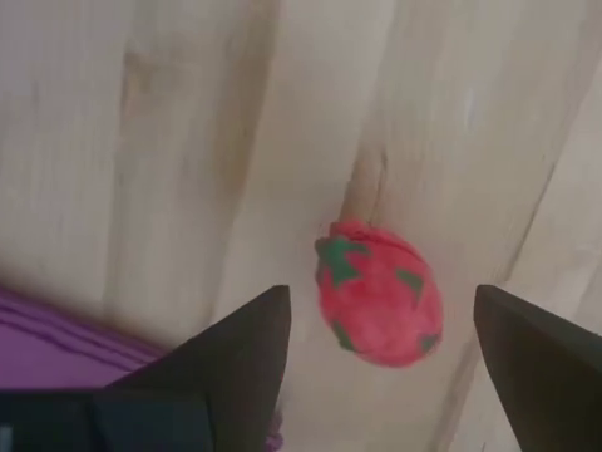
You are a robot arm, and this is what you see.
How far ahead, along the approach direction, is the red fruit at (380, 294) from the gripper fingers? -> 0.036 metres
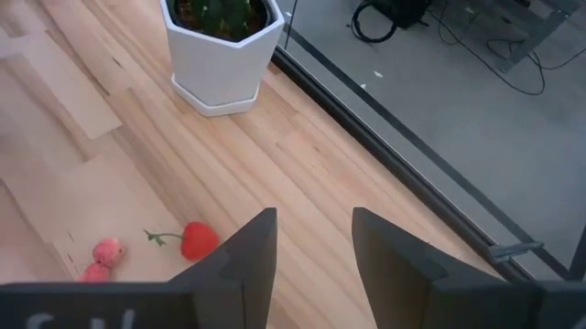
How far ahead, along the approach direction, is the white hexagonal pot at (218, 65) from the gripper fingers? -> 0.254 metres
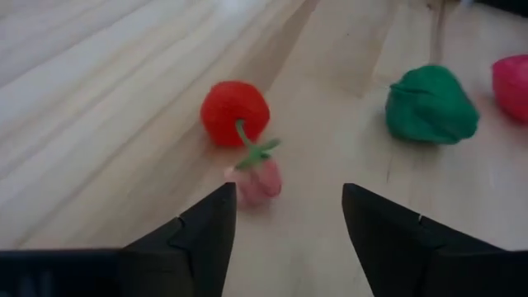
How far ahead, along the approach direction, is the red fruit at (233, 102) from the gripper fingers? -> 0.049 metres
